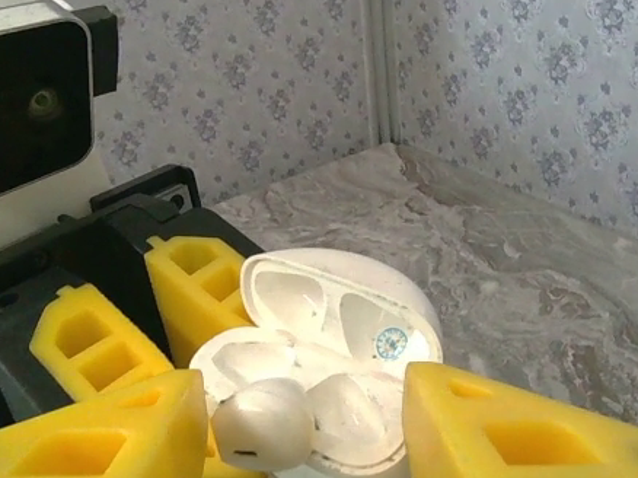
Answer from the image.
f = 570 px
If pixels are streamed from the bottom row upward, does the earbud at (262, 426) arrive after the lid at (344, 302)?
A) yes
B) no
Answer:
B
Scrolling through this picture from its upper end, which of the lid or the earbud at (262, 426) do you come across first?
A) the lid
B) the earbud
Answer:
A
